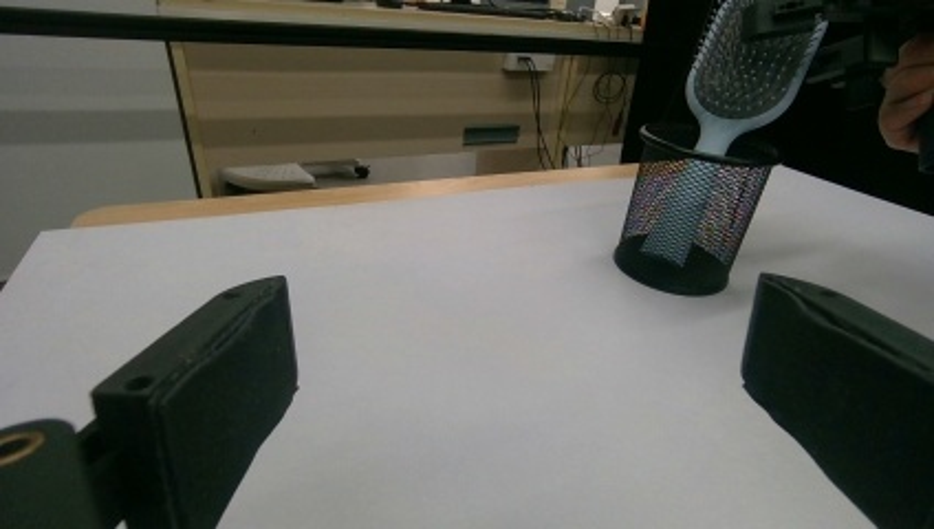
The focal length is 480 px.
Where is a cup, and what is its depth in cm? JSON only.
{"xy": [699, 190], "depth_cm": 29.6}
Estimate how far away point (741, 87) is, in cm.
32.6
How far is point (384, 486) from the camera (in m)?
0.184
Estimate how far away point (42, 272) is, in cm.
29.1
